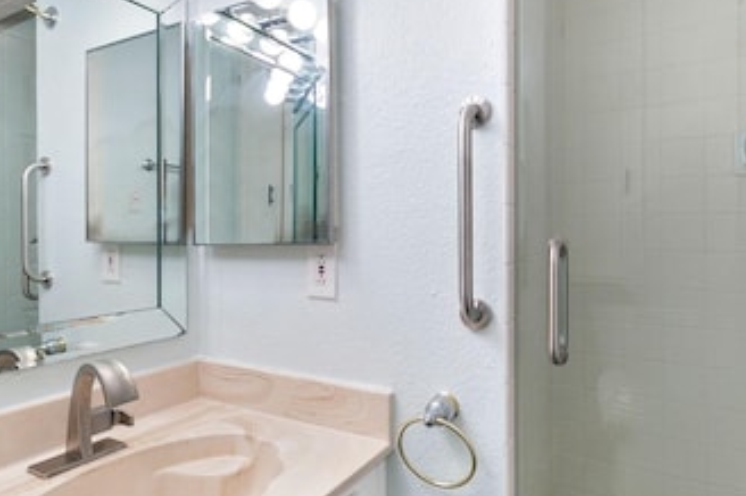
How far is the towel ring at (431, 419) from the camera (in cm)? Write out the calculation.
Opposite edges: (442, 392), (442, 490)
Actual size ≈ 19.8 cm
Size in the image = 490 - 392 = 98 px
Focal length ≈ 510 px
Depth = focal length · actual size / size in the image = 510 · 19.8 / 98 = 103.0 cm
